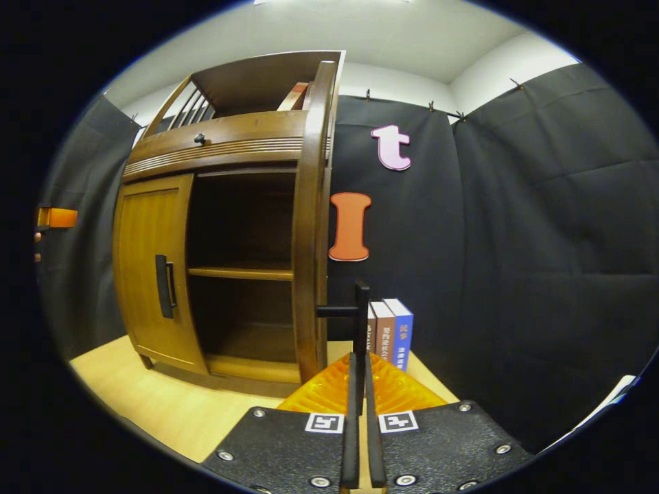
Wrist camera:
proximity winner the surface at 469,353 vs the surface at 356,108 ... surface at 469,353
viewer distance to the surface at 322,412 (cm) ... 6.5
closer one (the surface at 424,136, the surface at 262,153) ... surface at 262,153
